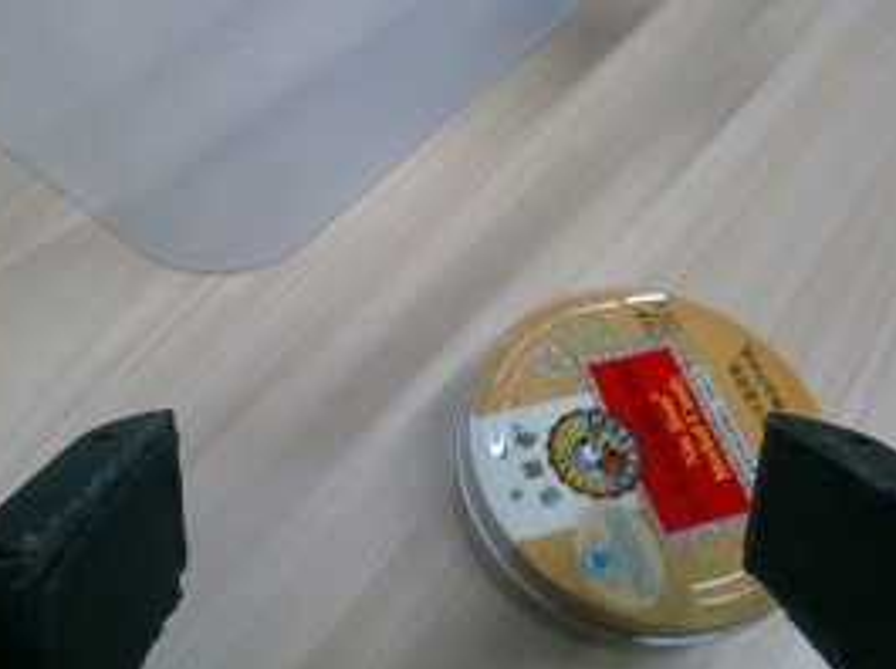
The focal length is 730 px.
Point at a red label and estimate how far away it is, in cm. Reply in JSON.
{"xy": [694, 488], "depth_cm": 13.2}
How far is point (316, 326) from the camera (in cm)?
17.4
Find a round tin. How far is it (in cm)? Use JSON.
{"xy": [627, 390], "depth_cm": 14.1}
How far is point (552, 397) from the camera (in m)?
0.14
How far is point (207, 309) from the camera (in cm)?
17.5
